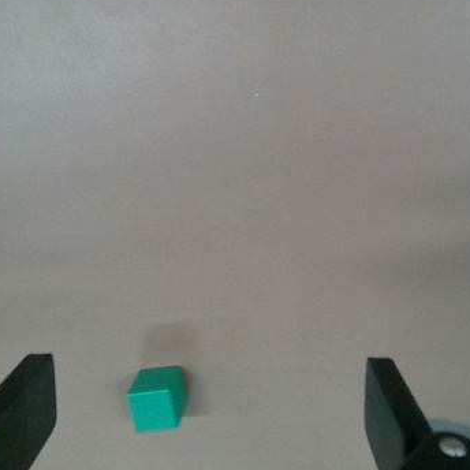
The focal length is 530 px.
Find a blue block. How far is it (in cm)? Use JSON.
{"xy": [157, 394], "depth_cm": 58.1}
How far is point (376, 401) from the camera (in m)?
0.14
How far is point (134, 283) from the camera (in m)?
0.60
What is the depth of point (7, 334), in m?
0.62
